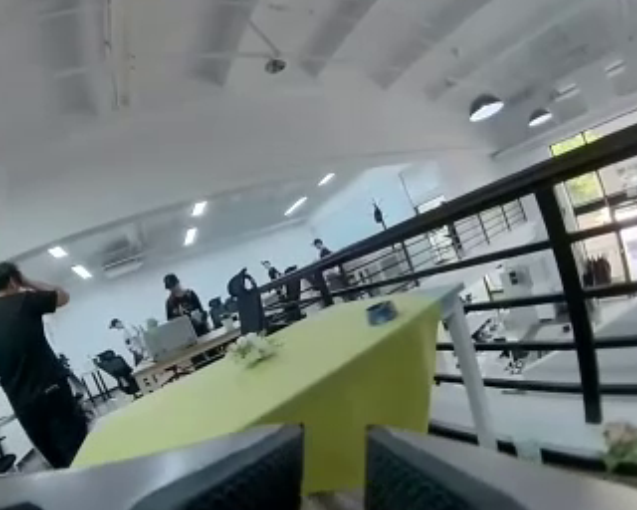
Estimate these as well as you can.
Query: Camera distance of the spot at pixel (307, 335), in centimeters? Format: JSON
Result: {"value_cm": 104}
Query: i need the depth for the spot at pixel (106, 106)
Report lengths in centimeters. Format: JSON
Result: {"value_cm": 269}
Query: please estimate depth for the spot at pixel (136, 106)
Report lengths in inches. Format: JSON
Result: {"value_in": 117}
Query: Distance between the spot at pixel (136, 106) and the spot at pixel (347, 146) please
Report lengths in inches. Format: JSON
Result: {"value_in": 110}
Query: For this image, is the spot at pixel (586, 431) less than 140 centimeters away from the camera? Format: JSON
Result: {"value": true}
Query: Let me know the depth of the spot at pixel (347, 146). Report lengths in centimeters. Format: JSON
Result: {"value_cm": 432}
